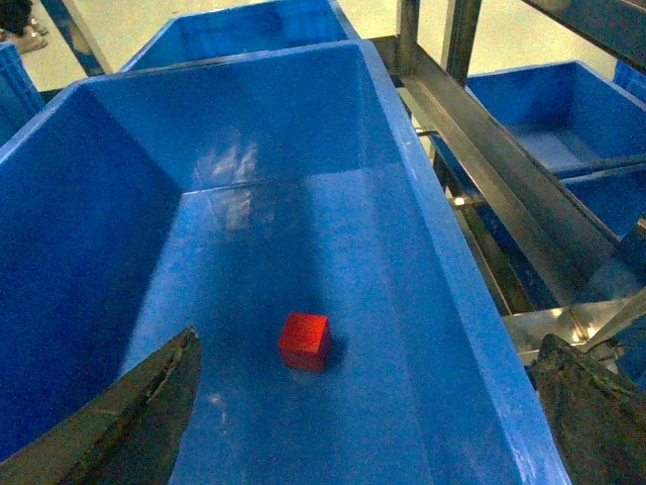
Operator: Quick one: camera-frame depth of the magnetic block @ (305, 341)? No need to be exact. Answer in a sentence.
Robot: By my estimate, the magnetic block @ (305, 341) is 0.33 m from the camera.
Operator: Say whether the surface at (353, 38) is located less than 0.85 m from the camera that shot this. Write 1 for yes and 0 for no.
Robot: 1
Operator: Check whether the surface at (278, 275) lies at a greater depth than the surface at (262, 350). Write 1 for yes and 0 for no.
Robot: 1
